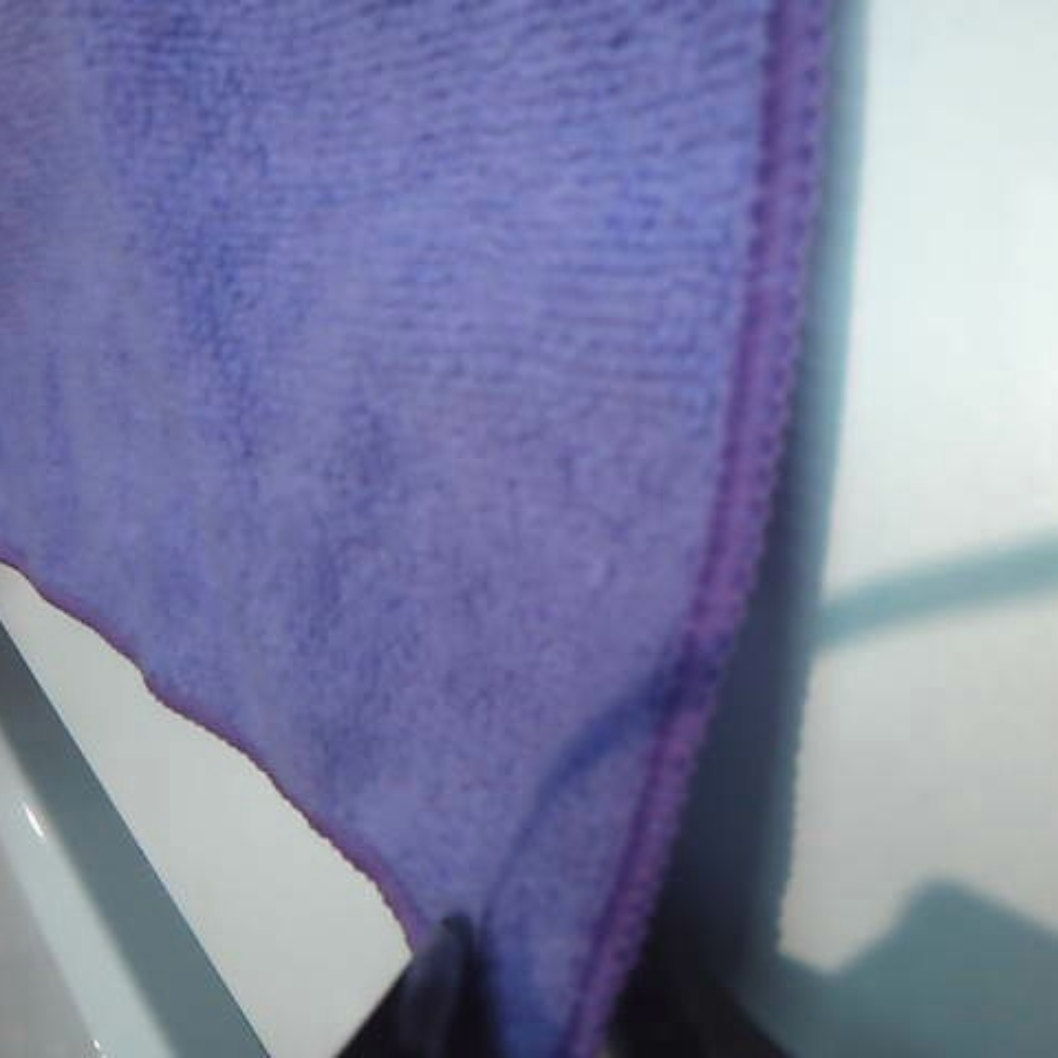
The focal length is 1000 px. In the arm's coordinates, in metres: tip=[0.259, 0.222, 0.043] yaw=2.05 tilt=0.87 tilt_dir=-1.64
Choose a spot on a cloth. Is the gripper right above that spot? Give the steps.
Cloth: at (364, 397)
Going straight down, the gripper lands at: (589, 896)
Offset right in the image ≈ -0.039 m
Offset up in the image ≈ 0.048 m
Image right, in the arm's axes = (cos(yaw), sin(yaw)) = (cos(2.05), sin(2.05)) = (-0.461, 0.887)
Image up, in the arm's axes = (-sin(yaw), cos(yaw)) = (-0.887, -0.461)
Move = offset right * image right + offset up * image up = -0.039 * (-0.461, 0.887) + 0.048 * (-0.887, -0.461) = (-0.025, -0.057) m
New position = tip + move = (0.259, 0.222) + (-0.025, -0.057) = (0.234, 0.165) m
Length of the move = sqrt((-0.025)^2 + (-0.057)^2) = 0.062 m
Lined up (within 0.02 m)? 0.062 >= 0.02, so no
